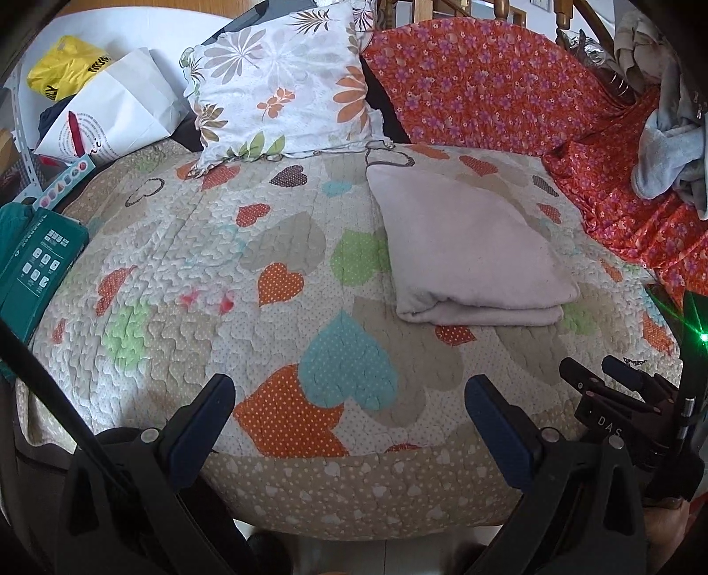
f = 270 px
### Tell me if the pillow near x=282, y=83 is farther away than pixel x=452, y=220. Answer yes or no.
yes

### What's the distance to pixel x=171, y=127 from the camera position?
about 0.536 m

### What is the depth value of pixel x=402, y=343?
about 0.245 m

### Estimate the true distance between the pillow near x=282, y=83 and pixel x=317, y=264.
about 0.432 m

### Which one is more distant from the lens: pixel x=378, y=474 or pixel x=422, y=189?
pixel x=422, y=189

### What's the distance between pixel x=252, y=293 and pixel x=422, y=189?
about 0.262 m

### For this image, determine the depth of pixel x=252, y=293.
about 0.287 m

